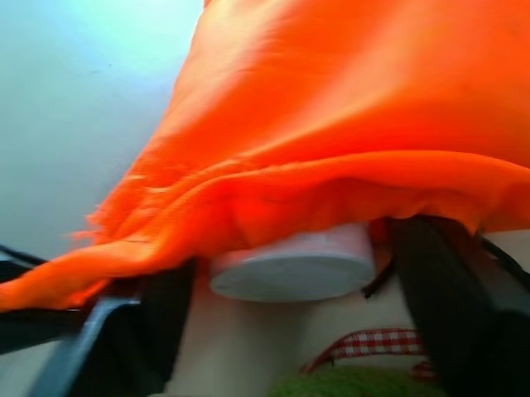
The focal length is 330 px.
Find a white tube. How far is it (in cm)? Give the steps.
Location: (290, 265)
Endpoints: (209, 286), (373, 254)
Span in pixels = √((373 − 209)² + (286 − 254)²) = 167 px
Actual span ≈ 4.2 cm
Distance from the camera = focal length × actual span / span in pixels = 330 × 4.2 / 167 = 8.3 cm
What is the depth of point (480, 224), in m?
0.07
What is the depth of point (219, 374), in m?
0.10
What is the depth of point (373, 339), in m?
0.10
